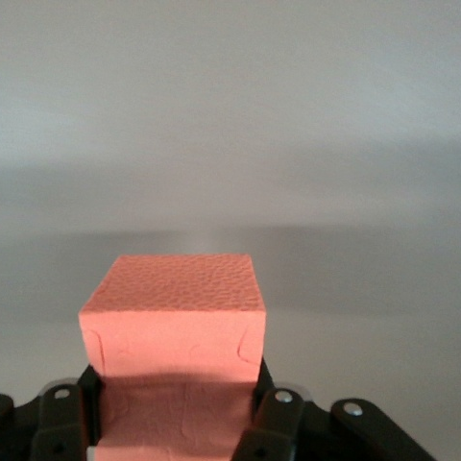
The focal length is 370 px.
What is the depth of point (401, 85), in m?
0.243
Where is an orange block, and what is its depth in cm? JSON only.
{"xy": [173, 326], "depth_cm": 12.1}
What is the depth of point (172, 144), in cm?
26.0
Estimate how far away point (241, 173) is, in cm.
26.2
